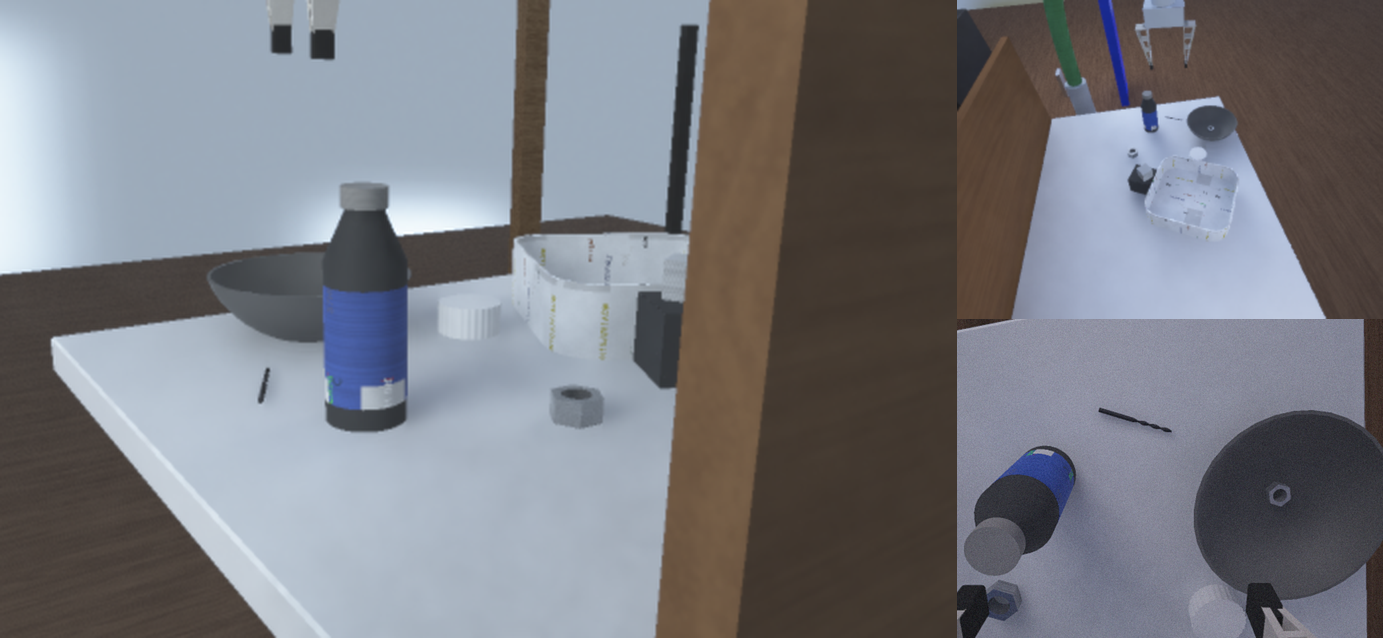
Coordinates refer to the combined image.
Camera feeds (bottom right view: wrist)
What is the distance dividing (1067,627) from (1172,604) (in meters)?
0.11

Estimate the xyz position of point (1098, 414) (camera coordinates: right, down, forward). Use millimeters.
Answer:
(-62, -55, 343)

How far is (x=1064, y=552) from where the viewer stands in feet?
1.24

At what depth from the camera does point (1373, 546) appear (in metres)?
0.35

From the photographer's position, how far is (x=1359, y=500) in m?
0.36

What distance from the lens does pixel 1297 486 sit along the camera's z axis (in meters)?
0.38

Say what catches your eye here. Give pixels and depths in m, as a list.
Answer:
- nut (1282, 498): 0.373 m
- bottle (1020, 510): 0.233 m
- bowl (1316, 512): 0.385 m
- cap (1216, 614): 0.385 m

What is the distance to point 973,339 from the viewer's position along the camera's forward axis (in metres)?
0.32

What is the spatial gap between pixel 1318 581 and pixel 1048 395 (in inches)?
11.47

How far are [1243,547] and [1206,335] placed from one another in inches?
7.64

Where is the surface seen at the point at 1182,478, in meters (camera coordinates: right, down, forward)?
(0.012, 0.000, 0.368)

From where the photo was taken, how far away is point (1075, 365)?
0.33m

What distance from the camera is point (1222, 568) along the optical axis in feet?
1.15

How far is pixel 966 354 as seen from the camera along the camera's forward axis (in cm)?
31.9
